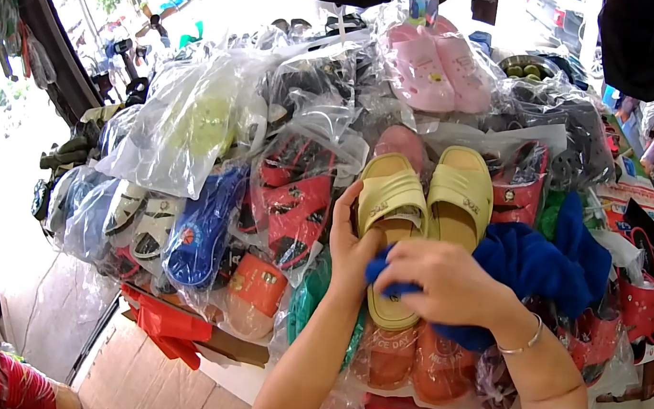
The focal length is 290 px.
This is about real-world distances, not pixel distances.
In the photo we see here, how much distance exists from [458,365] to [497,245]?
167 mm

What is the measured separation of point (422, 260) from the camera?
0.860ft

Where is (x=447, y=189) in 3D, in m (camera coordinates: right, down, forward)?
(0.156, -0.018, 0.358)

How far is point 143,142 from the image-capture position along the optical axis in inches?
22.15

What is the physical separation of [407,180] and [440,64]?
0.889 feet

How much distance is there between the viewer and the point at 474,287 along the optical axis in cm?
23.7

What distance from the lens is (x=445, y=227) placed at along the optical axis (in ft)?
1.301

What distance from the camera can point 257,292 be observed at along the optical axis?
1.419ft

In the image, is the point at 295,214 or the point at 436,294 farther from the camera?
the point at 295,214

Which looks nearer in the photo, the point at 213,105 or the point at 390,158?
the point at 390,158

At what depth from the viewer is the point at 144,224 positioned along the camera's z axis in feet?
1.631

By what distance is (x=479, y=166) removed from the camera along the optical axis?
15.12 inches

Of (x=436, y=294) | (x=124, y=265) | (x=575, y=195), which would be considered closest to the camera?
(x=436, y=294)

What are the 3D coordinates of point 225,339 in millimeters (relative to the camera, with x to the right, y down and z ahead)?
(-295, 394, 754)

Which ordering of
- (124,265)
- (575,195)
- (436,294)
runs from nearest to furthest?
1. (436,294)
2. (575,195)
3. (124,265)

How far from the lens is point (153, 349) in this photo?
114.5 cm

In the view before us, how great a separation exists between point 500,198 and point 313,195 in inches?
11.19

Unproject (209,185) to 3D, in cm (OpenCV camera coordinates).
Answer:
(-20.5, -3.0, 48.3)

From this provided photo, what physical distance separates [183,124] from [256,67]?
19.6cm

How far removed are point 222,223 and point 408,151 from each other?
0.337 metres

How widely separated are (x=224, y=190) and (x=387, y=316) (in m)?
0.322

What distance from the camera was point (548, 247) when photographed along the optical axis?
0.289 metres
